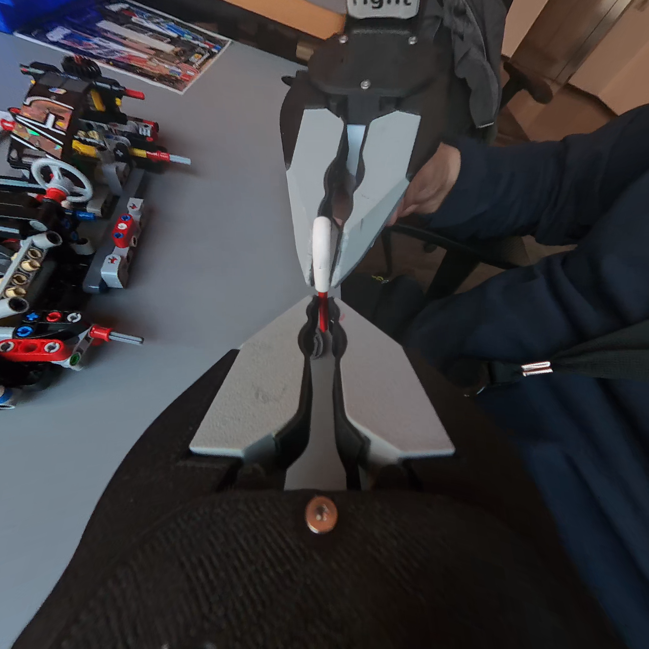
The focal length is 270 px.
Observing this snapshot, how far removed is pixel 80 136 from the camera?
19.9cm

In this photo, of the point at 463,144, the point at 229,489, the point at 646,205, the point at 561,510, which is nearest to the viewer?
the point at 229,489

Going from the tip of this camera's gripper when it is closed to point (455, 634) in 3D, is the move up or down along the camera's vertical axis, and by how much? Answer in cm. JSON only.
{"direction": "down", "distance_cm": 5.8}

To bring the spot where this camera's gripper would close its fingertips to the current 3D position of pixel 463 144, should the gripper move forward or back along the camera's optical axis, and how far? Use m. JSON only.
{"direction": "forward", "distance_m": 0.097}

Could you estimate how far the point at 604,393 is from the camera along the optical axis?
15.5cm

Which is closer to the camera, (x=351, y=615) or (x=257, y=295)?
(x=351, y=615)

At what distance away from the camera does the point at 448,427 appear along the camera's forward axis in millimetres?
70

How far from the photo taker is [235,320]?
7.23 inches

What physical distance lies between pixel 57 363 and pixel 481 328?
25.6cm

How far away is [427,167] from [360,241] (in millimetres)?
137

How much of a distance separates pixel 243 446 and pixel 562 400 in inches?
7.60

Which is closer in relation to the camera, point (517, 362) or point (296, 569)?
point (296, 569)

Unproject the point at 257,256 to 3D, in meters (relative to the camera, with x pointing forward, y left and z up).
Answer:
(0.216, 0.053, 0.054)

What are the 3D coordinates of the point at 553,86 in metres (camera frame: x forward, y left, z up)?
(4.316, -3.630, 3.769)

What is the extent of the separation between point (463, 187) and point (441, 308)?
119 millimetres

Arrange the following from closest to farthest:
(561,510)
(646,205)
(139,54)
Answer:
(561,510), (646,205), (139,54)

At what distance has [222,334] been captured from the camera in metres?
0.176

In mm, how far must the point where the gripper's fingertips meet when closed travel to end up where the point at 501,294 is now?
156

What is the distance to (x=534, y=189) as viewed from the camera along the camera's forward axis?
273mm

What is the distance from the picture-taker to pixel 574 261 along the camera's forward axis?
198 mm

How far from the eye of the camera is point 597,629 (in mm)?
41

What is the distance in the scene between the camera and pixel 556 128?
319.3cm

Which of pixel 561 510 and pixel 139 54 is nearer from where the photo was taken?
pixel 561 510

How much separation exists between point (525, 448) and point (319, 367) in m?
0.131

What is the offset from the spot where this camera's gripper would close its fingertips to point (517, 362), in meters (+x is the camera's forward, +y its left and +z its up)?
(0.035, -0.133, -0.041)

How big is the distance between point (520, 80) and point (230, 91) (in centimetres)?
102.6

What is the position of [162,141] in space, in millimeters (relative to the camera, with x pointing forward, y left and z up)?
(254, 151, 171)
